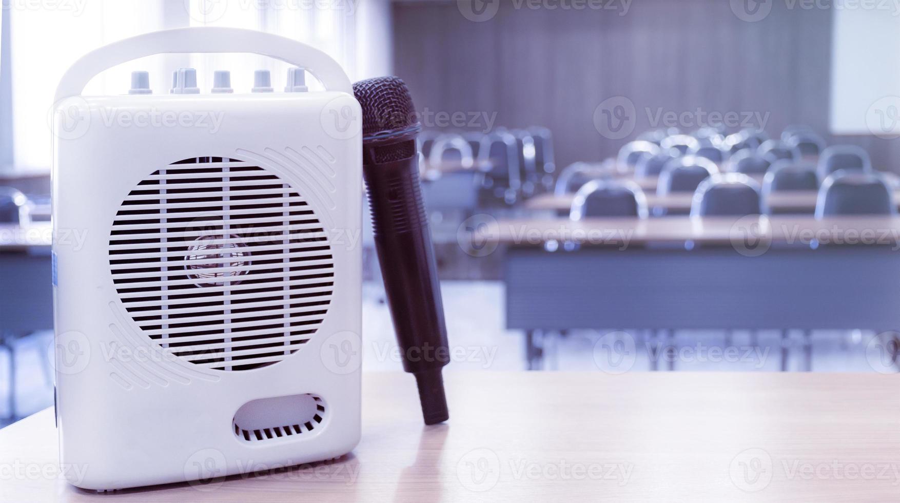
Looking at the white portable speaker, how wide is it? No need to be exact. Answer in a sentence. Answer: I'd put it at 19 centimetres.
What is the length of the white portable speaker at its widest or tallest, whichever is longer? No need to be exact. Answer in a sentence. Answer: I make the white portable speaker about 29 centimetres.
I want to know how far the black microphone at (404,236) is from the white portable speaker at (207,269). No need to be exact. Tell me briefly. Answer: Close to 17 centimetres.
Checking: how far is the speaker carrying handle at (202,46) from my camera right now? No need to be exact. Tell me briefly. Answer: Depth: 87 centimetres.
depth of the white portable speaker
No need to be exact. Answer in a sentence. Answer: I'd estimate 82 centimetres.
